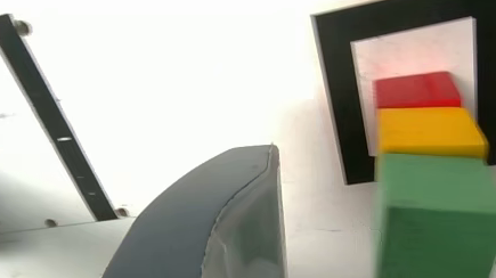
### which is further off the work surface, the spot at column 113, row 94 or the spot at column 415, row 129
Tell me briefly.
It's the spot at column 415, row 129.

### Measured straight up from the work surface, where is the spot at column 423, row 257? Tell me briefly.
It's 122 mm up.

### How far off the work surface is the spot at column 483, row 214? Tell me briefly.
Its height is 122 mm.

